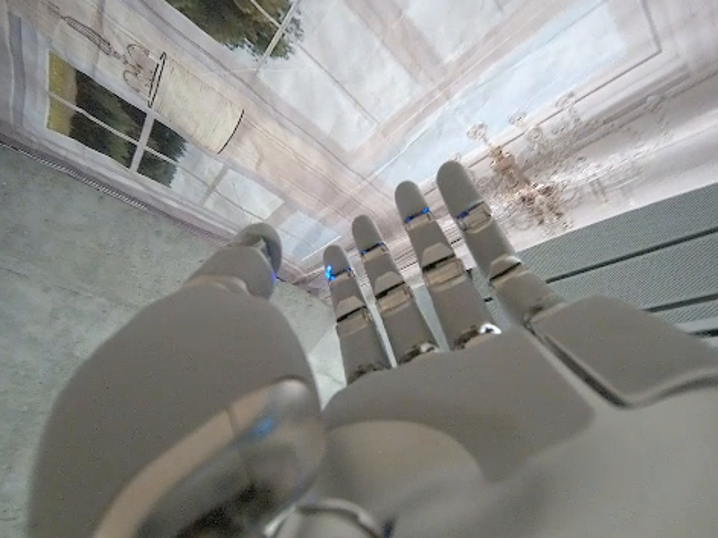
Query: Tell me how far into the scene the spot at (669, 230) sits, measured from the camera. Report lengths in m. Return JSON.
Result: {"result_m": 1.018}
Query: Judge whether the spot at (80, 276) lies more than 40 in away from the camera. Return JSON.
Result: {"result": false}
